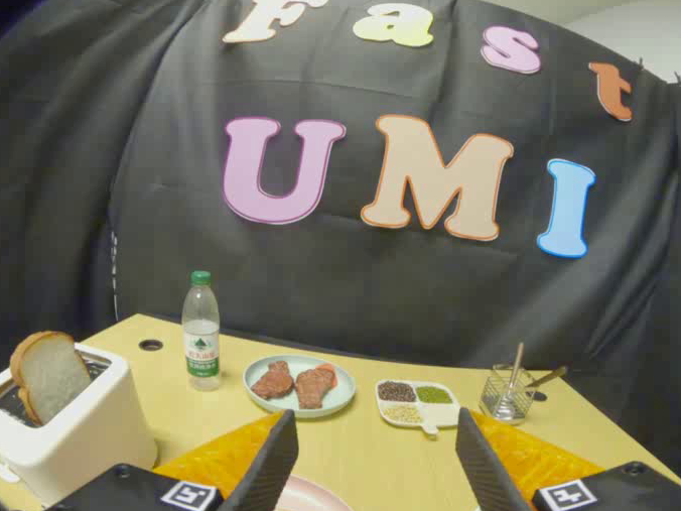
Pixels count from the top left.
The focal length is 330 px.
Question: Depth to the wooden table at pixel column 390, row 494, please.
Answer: 308 millimeters

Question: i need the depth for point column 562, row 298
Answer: 782 millimeters

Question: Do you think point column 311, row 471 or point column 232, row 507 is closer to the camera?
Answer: point column 232, row 507

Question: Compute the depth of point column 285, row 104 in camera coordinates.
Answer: 818 millimeters

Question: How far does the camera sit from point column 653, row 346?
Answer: 687 millimeters

